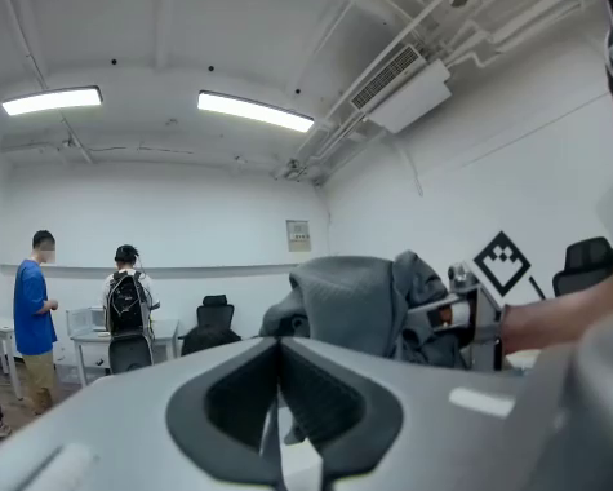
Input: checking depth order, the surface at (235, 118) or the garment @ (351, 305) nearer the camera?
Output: The garment @ (351, 305).
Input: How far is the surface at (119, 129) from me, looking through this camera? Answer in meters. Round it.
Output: Approx. 1.62 m.
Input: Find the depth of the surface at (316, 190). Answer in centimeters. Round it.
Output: Approx. 372 cm.
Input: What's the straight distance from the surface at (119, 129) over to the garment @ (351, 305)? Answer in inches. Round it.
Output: Approx. 130 in.
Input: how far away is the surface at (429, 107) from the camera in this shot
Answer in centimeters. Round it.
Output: Approx. 178 cm.
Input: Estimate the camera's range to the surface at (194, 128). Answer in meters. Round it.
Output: Approx. 2.11 m.
